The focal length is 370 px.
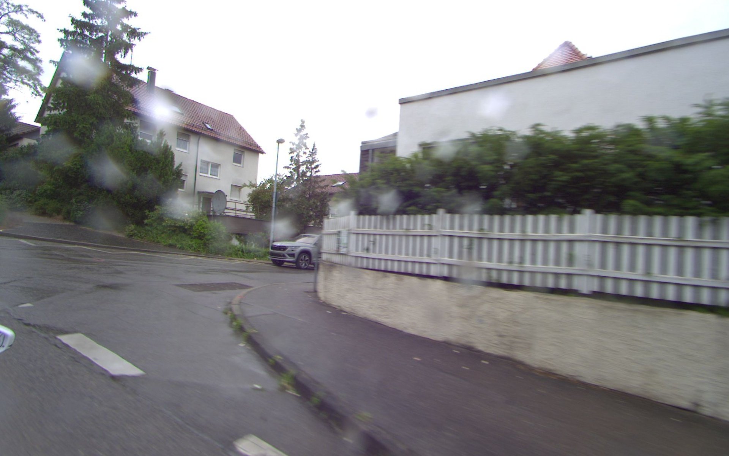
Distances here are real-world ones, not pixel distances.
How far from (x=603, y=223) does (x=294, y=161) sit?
19992 millimetres

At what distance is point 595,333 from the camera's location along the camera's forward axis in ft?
13.9

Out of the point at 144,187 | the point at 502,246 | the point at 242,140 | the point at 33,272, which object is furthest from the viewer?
the point at 242,140

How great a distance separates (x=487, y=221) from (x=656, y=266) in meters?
1.86

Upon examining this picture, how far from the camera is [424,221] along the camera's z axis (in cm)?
557

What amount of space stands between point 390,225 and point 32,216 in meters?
21.8

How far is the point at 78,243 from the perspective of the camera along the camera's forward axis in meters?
12.7

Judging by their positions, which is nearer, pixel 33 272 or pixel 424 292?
pixel 424 292

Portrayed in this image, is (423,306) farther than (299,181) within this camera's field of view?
No

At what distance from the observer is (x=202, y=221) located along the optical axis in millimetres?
17666

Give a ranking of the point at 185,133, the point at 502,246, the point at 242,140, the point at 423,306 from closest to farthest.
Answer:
the point at 502,246 → the point at 423,306 → the point at 185,133 → the point at 242,140

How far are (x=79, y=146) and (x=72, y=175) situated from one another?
208cm

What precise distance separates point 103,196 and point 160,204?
2.33m

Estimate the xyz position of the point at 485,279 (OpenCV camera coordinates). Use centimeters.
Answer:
(159, 53, 499)

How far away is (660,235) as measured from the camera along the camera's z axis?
3998mm

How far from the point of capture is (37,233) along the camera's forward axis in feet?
44.9

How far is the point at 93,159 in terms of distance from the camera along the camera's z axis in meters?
16.7

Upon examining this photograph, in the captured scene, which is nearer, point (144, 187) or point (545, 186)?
point (545, 186)

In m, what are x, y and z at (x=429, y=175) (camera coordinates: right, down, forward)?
(0.99, -0.94, 5.87)

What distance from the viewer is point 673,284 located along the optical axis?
12.9 ft

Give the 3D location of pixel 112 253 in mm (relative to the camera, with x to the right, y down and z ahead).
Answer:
(-8124, 474, 11999)

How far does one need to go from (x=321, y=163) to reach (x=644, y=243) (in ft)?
66.1

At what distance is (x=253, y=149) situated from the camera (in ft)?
114
